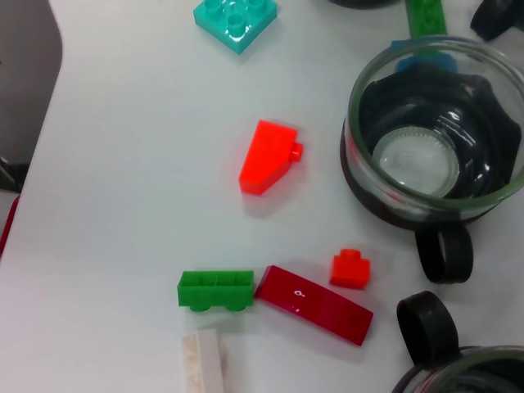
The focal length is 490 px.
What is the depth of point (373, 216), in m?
0.229
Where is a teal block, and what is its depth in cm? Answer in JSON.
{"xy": [235, 20], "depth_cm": 25.6}
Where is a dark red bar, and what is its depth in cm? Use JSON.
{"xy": [303, 298], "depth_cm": 20.8}
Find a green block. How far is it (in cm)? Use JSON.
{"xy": [202, 290], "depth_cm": 20.5}
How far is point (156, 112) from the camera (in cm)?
25.0
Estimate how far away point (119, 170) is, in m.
0.240
